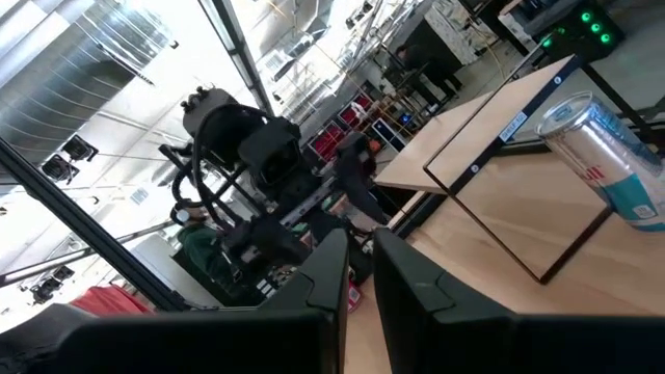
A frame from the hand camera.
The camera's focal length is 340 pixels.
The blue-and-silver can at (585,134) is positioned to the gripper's right.
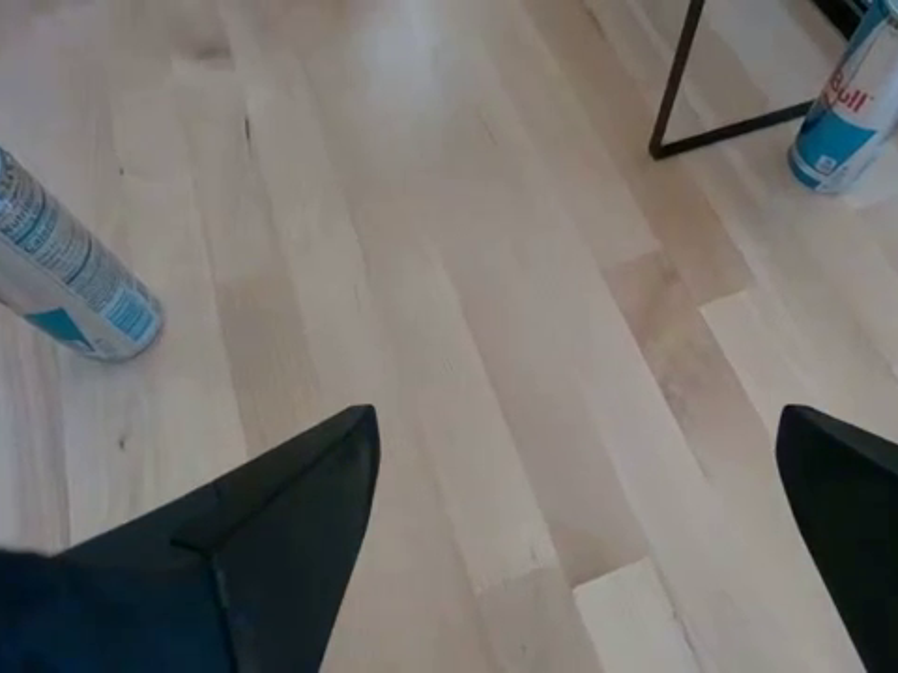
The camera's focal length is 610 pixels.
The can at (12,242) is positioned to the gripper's left.
